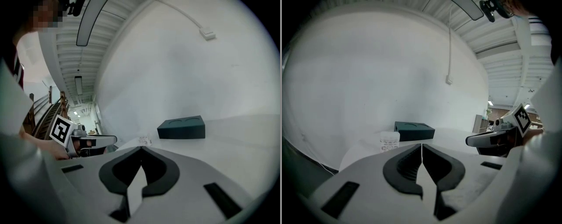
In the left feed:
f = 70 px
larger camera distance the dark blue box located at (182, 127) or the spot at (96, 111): the spot at (96, 111)
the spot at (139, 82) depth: 0.667m
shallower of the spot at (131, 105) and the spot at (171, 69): the spot at (171, 69)
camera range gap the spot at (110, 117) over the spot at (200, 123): 1.245m
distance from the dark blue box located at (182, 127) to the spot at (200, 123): 0.087m
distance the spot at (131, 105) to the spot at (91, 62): 1.623m
